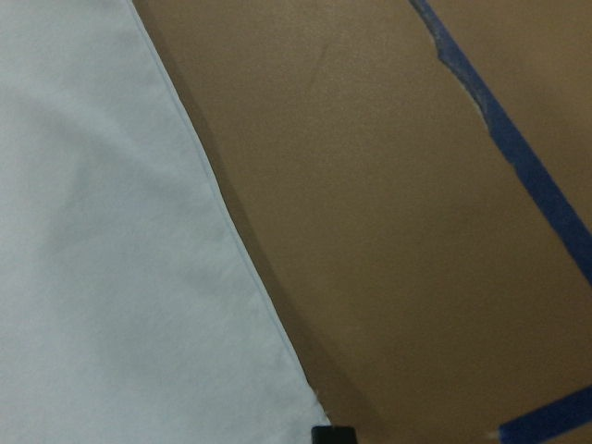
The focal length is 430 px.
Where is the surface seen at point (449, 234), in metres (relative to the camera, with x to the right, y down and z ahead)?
(0.062, 0.006, 0.173)

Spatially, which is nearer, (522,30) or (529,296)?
(529,296)

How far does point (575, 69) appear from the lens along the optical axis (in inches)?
6.83

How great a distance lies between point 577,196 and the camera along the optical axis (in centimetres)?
16.4

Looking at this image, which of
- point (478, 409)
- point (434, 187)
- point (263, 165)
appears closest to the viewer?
point (478, 409)

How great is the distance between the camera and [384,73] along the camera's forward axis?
0.640ft

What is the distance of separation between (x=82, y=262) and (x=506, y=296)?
195mm

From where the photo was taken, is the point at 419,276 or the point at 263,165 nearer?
the point at 419,276

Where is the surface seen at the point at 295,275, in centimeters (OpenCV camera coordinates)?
(-0.1, 2.4, 18.6)

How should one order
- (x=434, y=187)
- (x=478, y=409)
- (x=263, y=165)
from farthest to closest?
(x=263, y=165) > (x=434, y=187) > (x=478, y=409)

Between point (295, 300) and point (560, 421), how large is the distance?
10.6cm

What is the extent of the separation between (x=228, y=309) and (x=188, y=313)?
0.020m

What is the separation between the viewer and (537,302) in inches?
6.31

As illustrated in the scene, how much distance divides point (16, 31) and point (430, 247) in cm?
27.6

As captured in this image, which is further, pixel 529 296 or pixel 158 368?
pixel 158 368

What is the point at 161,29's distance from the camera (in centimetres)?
23.4

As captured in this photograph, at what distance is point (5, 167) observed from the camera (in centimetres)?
24.1

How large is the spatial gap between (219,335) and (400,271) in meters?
0.083

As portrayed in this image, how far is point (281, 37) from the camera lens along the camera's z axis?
0.213 metres

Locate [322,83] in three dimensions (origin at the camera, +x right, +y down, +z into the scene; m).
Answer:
(0.012, -0.065, 0.202)

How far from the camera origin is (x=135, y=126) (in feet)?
0.732

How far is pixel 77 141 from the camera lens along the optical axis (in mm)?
232

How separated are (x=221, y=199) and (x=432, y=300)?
4.09 inches
